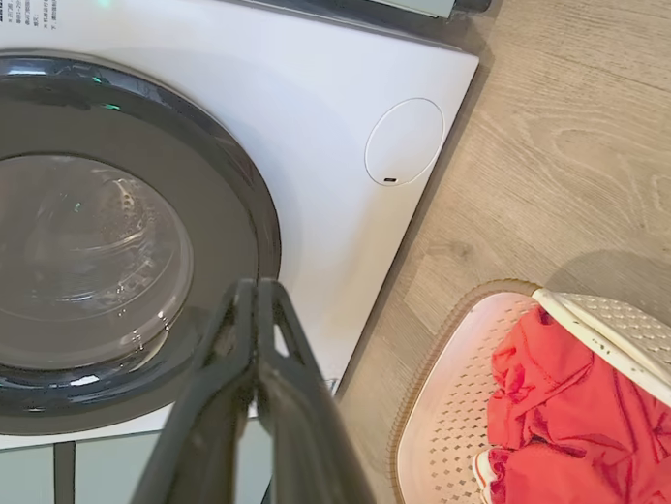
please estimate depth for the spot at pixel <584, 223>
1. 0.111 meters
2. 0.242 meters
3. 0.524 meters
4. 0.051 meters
3
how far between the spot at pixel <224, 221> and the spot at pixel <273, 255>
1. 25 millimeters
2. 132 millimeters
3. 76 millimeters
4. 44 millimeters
3
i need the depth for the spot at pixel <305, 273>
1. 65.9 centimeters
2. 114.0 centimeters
1
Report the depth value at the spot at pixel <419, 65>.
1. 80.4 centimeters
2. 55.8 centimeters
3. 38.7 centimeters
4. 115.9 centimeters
2
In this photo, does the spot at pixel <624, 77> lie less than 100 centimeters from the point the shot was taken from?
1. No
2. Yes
2
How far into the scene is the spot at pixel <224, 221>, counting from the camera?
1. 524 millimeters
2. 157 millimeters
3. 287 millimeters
1
